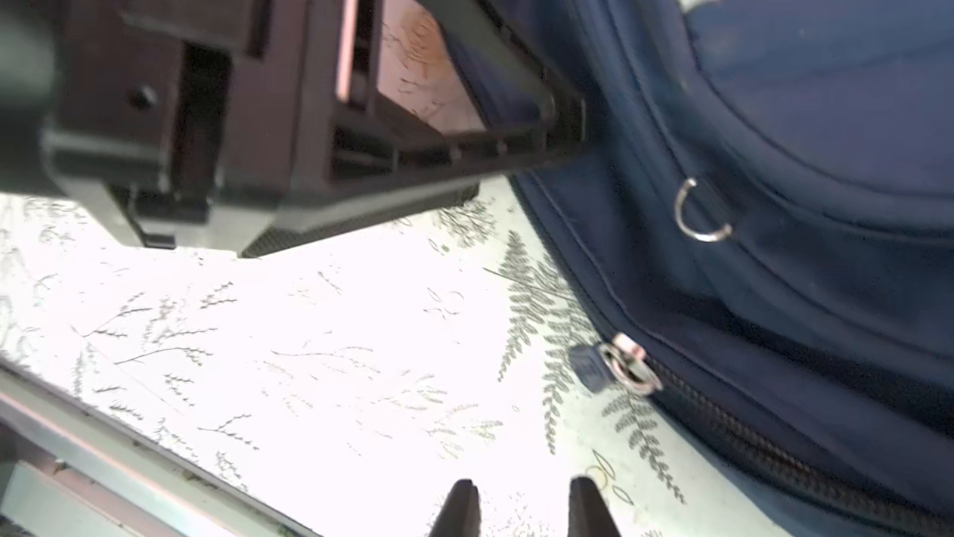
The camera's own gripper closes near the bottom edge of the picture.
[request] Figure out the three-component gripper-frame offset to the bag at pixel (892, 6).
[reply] 6.7 cm to the right, 7.9 cm up and 3.4 cm forward from the fingertips.
